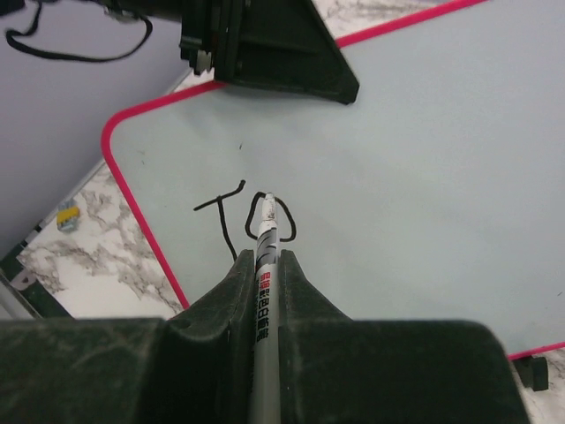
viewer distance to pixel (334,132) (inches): 8.8
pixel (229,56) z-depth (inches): 6.9
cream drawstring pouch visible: no
